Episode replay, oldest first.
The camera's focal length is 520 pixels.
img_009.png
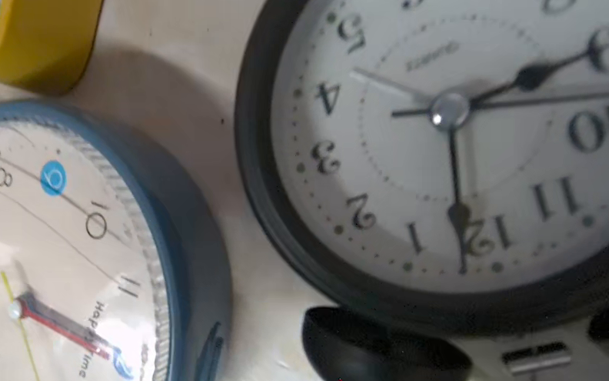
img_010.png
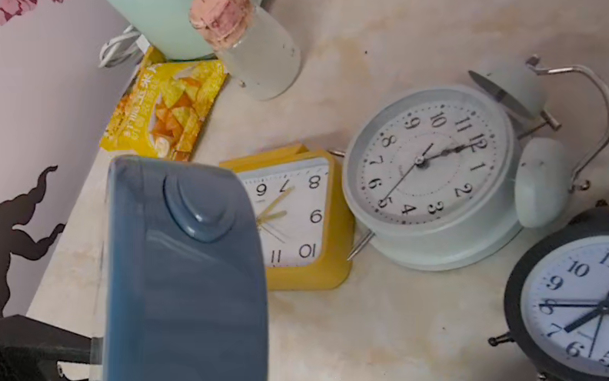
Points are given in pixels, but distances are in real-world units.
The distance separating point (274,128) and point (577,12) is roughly 230 millimetres.
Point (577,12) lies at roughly 451 millimetres from the camera.
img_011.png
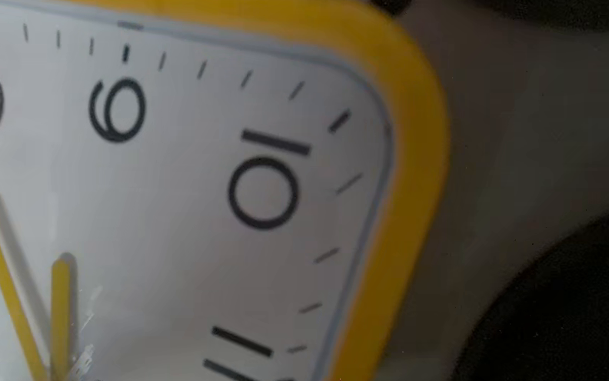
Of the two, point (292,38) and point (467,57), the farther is point (467,57).
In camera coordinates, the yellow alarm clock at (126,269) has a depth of 87 millimetres.
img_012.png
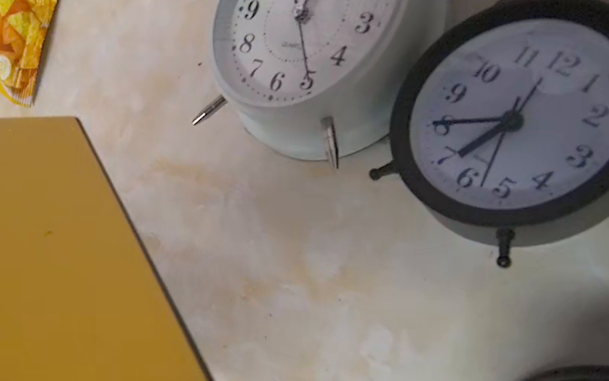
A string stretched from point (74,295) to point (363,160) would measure 234 millimetres.
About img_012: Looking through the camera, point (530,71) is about 256 millimetres away.
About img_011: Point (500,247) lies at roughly 102 millimetres from the camera.
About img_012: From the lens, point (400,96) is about 268 millimetres away.
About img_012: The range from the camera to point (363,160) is 309 millimetres.
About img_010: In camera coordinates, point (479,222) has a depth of 373 millimetres.
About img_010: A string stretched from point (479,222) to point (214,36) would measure 258 millimetres.
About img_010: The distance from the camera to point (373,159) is 423 millimetres.
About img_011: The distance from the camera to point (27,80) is 87 millimetres.
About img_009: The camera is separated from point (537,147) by 116 millimetres.
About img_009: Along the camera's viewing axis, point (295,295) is 163 millimetres out.
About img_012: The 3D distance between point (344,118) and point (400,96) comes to 29 millimetres.
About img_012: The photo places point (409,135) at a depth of 264 millimetres.
